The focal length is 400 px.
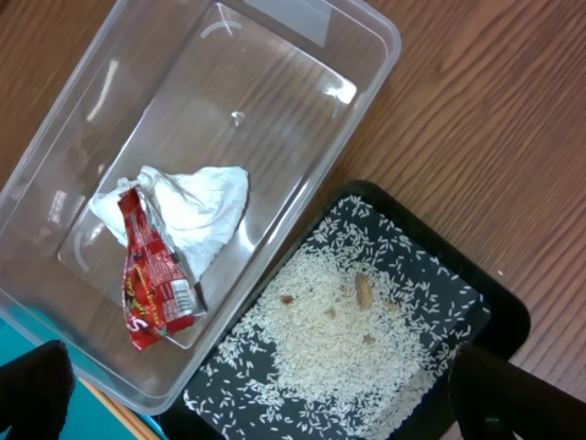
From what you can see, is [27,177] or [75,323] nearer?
[27,177]

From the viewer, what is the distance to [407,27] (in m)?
0.361

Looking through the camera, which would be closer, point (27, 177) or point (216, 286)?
point (27, 177)

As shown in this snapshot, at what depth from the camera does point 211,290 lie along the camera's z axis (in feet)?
1.187

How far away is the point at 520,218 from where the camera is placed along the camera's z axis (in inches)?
14.19

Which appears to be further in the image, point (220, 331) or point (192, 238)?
point (192, 238)

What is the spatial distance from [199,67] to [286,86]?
0.083 m

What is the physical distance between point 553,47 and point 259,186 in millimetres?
282

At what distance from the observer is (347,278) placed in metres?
0.358

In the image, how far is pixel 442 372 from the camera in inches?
14.09

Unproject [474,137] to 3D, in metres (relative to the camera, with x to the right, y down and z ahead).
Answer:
(0.158, -0.072, 0.361)

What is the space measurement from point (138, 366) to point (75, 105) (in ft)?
0.786

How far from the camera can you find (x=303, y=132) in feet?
1.190

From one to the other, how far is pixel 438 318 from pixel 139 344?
0.259 meters

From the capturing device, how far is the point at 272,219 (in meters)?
0.363

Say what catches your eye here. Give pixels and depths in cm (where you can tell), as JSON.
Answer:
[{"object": "clear tub", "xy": [239, 73]}, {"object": "red wrapper", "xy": [150, 275], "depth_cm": 32.9}, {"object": "tissue", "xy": [192, 202], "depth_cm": 33.7}, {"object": "black tray", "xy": [495, 319], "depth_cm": 35.4}]

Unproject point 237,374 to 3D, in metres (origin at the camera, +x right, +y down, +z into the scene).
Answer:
(-0.052, 0.142, 0.361)

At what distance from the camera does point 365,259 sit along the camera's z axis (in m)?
0.358
